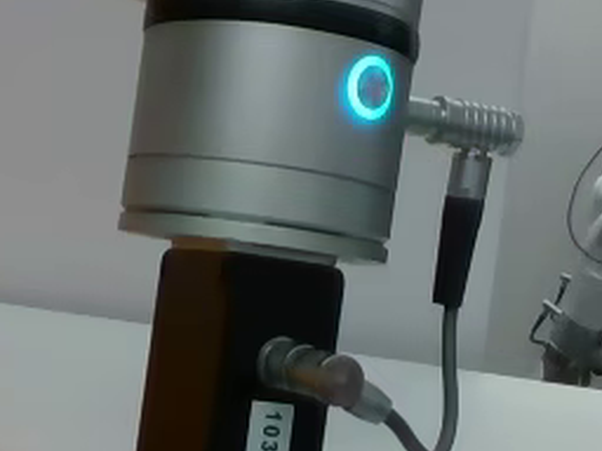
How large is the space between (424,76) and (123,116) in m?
0.172

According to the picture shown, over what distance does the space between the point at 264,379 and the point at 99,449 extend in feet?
1.101

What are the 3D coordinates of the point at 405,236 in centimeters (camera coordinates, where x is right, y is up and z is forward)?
(5.9, -0.6, 81.3)

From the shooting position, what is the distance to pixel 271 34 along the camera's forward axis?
29.6cm

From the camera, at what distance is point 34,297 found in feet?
2.786

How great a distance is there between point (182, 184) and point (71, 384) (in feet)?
1.373

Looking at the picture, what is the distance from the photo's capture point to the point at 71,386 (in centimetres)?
69.4

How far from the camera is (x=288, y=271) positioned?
11.64 inches

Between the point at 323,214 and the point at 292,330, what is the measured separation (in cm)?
2.5

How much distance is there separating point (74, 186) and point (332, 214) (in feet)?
1.807

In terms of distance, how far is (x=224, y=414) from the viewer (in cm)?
29.2

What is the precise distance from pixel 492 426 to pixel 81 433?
0.203 metres

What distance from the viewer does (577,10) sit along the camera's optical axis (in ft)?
8.396

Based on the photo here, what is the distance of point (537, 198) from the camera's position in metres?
2.626

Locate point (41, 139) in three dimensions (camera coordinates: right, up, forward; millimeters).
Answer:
(-151, 50, 828)

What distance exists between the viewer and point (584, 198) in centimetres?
220.1

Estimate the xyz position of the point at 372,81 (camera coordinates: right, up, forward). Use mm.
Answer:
(15, 30, 304)

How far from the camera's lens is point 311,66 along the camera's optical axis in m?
0.297
